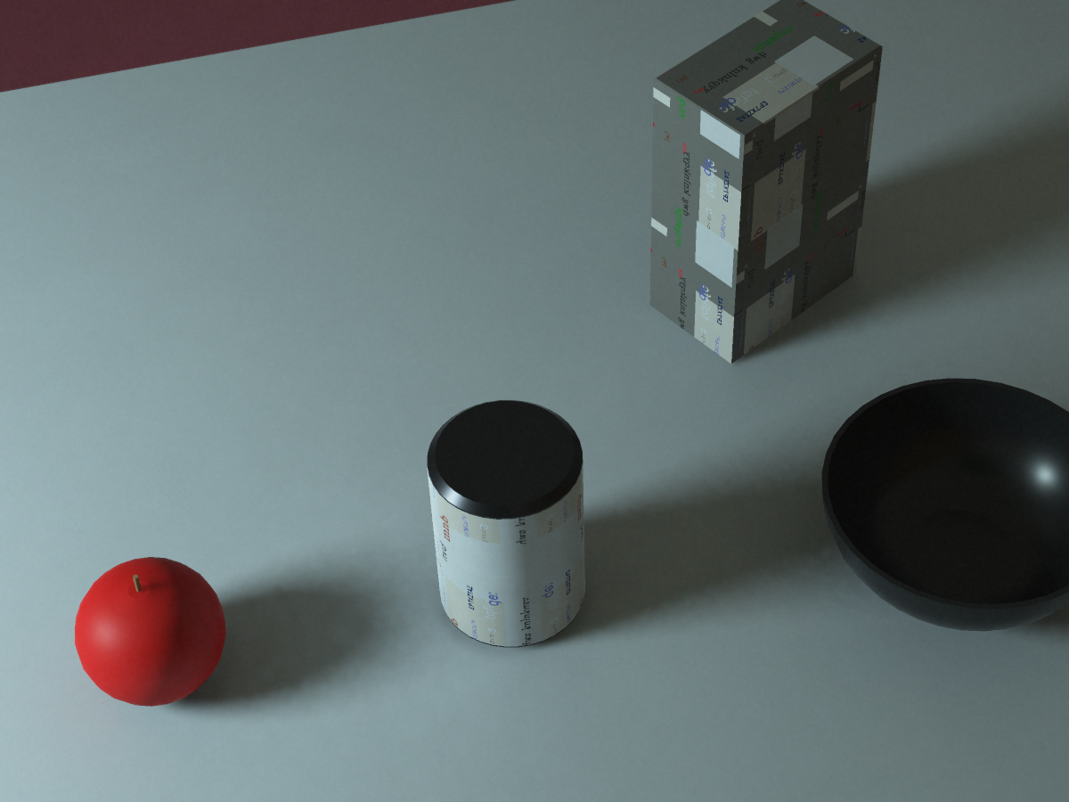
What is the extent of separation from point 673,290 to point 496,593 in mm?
248

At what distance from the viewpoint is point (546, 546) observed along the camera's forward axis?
99.2 centimetres

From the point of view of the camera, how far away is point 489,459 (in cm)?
98.7

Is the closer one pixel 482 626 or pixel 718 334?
pixel 482 626

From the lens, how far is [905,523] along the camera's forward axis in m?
1.088

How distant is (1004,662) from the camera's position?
3.391 feet

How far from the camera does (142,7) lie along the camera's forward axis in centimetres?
242.2

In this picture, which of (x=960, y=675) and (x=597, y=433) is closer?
(x=960, y=675)

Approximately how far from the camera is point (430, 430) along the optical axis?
3.766 feet

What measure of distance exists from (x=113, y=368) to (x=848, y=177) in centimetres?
42.6

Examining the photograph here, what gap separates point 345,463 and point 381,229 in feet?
0.609

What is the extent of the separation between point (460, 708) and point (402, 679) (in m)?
0.034

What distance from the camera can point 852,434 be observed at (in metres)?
1.073

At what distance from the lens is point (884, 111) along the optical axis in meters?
1.318

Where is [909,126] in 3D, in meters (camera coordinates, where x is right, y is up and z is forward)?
(0.234, 0.172, 1.308)

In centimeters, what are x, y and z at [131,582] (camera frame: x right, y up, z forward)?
(-19.2, -8.6, 99.9)

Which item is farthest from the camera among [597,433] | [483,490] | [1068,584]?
[597,433]
